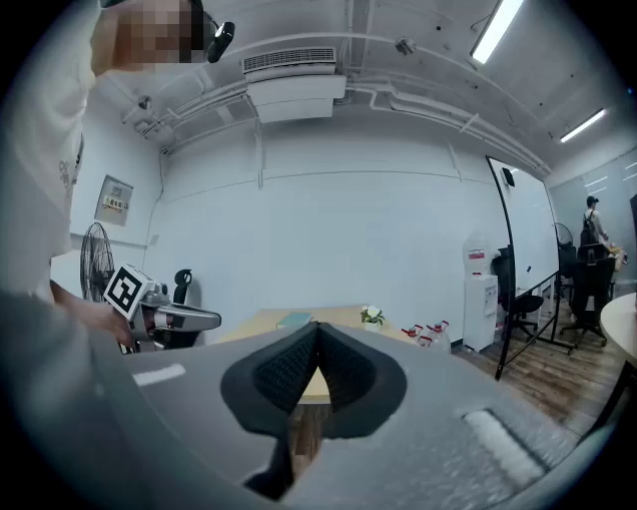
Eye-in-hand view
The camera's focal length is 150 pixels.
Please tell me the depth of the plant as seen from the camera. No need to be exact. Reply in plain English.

Close to 2 feet.

